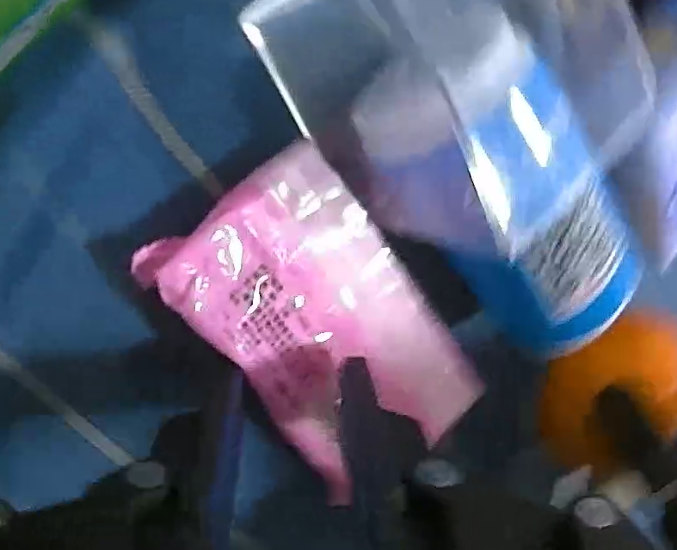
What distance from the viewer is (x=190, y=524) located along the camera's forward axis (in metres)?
0.074

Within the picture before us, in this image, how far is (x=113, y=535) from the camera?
0.214 feet

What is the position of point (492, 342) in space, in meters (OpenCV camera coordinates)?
(0.060, 0.027, 0.199)

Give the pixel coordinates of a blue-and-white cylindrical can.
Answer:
[552, 195]

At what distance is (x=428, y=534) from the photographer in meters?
0.079

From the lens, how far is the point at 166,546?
7.0 centimetres

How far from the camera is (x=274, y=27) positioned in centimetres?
14.5

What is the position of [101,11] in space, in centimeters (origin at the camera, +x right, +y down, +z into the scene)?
(-6.1, -6.8, 11.6)

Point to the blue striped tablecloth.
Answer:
[10,247]

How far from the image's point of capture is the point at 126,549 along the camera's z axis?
0.206 feet

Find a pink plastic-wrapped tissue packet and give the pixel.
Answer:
[303, 294]

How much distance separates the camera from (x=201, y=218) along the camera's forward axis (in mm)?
150

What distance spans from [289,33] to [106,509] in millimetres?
134

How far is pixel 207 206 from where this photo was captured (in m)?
0.150
